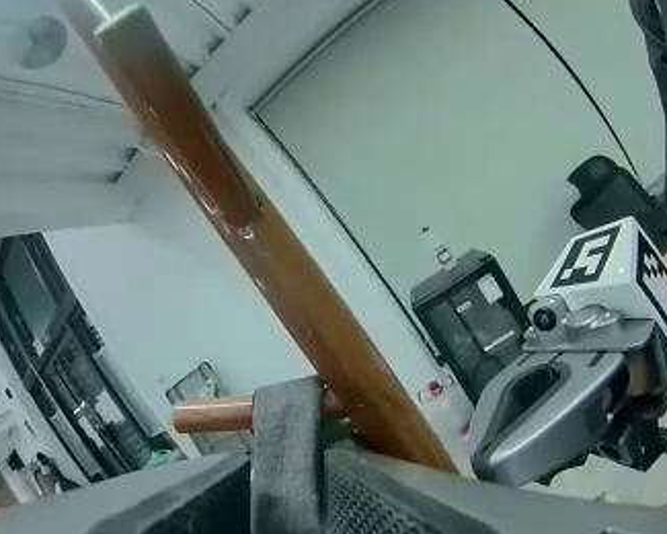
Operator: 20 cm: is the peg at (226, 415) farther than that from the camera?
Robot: no
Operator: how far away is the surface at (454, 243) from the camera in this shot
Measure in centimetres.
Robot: Around 191.8 cm.
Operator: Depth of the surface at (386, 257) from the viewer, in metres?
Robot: It's roughly 2.018 m from the lens.
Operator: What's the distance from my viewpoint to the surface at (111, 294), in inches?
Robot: 90.6 in from the camera.
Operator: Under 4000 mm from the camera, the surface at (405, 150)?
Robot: yes
